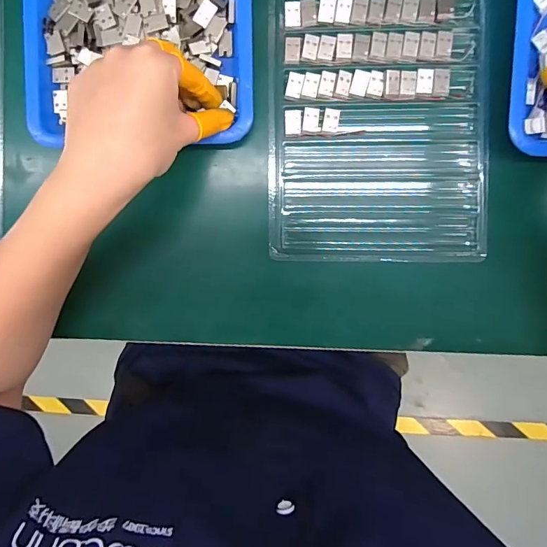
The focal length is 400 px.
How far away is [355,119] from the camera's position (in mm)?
297

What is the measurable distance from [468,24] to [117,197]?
28.6 cm

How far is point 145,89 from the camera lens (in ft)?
0.665

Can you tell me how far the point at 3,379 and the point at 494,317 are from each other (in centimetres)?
37.4

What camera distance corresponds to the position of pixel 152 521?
236 mm

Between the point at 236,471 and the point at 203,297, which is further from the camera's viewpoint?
the point at 203,297

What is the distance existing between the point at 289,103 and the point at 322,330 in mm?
185

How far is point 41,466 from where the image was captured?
25.8 centimetres

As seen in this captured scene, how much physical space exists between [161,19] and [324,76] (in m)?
0.134

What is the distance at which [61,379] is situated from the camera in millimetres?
1154

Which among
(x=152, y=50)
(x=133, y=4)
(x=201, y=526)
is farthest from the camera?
(x=133, y=4)

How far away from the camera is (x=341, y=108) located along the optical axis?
0.294m

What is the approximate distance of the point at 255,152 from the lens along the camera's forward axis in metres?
0.310

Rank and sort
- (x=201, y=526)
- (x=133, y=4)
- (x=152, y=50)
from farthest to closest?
(x=133, y=4)
(x=201, y=526)
(x=152, y=50)

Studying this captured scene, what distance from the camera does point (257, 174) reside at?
0.312 m

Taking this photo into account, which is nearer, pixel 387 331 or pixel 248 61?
pixel 248 61

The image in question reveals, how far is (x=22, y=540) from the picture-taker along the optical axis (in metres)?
0.211

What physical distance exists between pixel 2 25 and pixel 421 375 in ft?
3.844

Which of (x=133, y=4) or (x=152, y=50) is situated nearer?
(x=152, y=50)

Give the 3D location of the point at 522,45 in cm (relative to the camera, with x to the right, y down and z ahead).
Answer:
(17.5, -16.3, 27.3)

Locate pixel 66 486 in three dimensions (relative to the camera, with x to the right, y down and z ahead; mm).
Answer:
(-123, 121, 248)

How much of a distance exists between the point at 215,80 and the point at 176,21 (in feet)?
0.176

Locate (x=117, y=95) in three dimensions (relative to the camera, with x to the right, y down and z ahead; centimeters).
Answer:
(-8.5, -9.8, 19.8)
